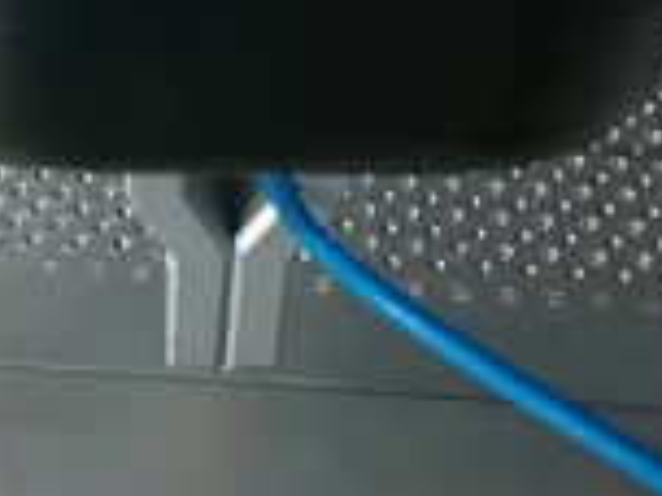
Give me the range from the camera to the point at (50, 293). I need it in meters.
0.557 meters
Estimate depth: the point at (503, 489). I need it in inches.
20.7 inches
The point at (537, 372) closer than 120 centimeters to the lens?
yep
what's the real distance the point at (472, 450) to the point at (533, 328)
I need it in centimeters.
7.1 centimeters
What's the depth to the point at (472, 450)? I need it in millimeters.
535 millimeters
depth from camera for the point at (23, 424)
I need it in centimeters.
51.0 centimeters
